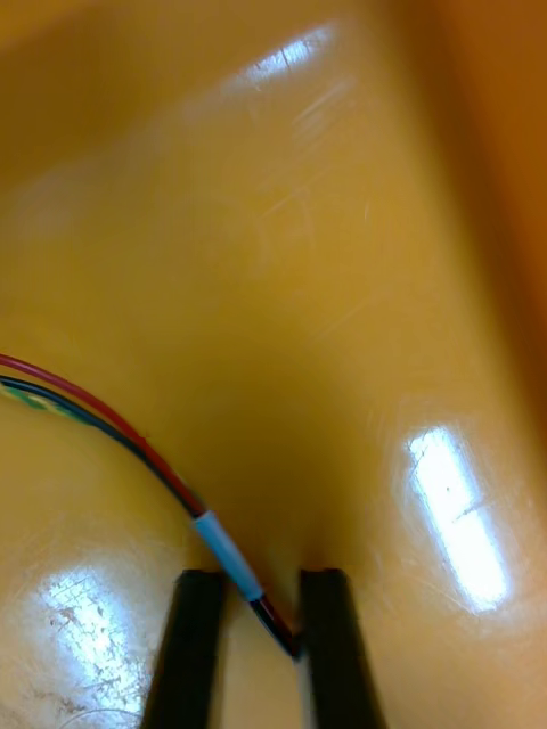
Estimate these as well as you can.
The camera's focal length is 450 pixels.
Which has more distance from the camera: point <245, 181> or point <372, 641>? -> point <372, 641>
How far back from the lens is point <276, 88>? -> 80 millimetres
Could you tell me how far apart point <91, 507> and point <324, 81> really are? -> 96 millimetres
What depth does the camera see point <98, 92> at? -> 80 millimetres
